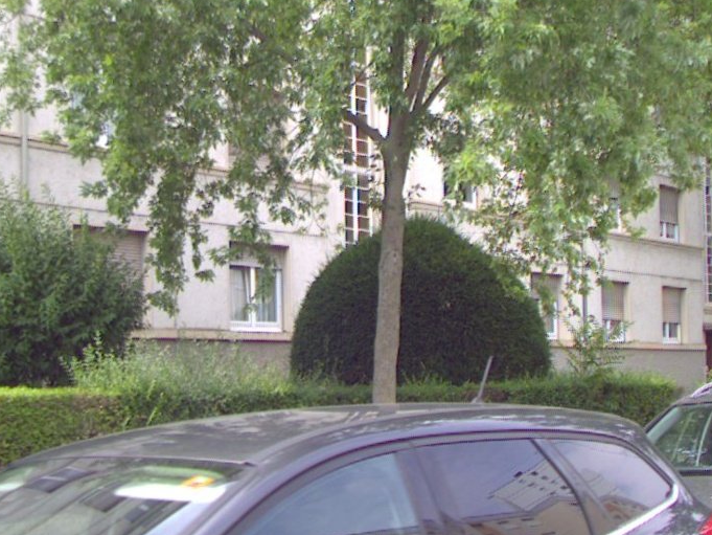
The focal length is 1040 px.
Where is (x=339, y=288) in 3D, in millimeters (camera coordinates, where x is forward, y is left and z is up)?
(15939, 296, -312)

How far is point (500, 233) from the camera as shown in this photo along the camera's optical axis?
44.6ft

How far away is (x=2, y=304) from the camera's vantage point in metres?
10.5

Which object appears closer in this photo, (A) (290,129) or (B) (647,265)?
(A) (290,129)

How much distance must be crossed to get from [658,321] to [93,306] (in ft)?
79.5

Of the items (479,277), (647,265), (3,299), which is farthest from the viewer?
(647,265)

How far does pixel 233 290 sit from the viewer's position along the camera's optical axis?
20347 millimetres

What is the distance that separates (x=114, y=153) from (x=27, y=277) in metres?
1.66

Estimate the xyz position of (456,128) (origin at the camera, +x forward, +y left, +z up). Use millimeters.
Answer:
(10643, -944, 1306)

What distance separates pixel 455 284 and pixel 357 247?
1.94 meters

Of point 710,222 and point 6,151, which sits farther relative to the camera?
point 710,222

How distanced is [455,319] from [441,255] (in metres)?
1.02

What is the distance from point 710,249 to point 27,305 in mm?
28583

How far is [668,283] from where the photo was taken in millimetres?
32884

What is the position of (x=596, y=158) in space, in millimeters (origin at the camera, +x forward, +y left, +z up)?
(8898, -1912, 828)

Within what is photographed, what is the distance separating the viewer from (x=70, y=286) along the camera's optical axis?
432 inches

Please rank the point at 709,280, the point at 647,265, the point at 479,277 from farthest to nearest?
the point at 709,280 → the point at 647,265 → the point at 479,277

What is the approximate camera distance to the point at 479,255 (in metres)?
15.9

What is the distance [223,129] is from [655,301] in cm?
2434

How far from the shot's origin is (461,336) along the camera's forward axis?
1508cm

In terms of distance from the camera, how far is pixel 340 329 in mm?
15572

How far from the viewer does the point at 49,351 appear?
11073 millimetres
